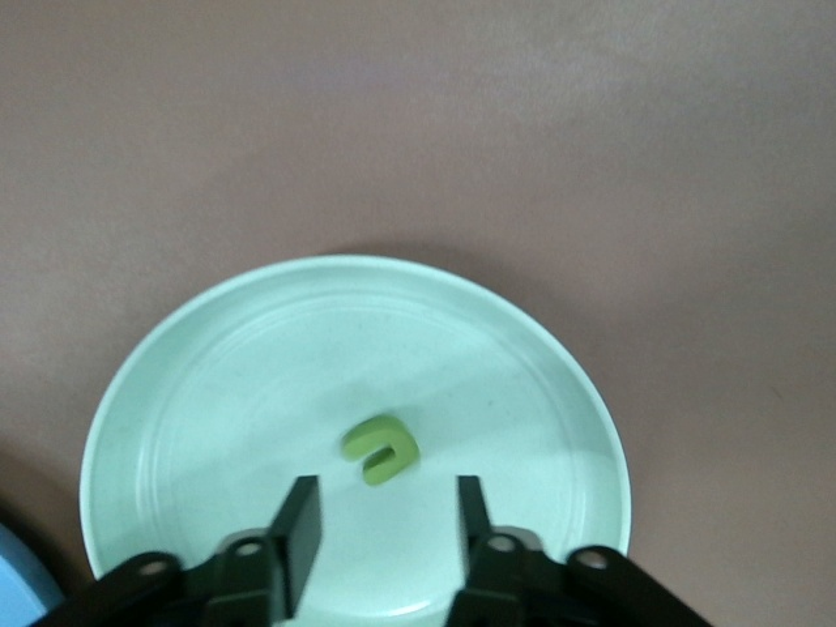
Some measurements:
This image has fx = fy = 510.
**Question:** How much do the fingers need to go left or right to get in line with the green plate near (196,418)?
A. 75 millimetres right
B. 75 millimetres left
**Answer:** B.

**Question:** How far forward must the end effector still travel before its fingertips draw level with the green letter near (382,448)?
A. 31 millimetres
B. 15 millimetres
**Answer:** A.

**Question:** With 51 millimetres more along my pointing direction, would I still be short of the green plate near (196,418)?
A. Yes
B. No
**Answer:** B.

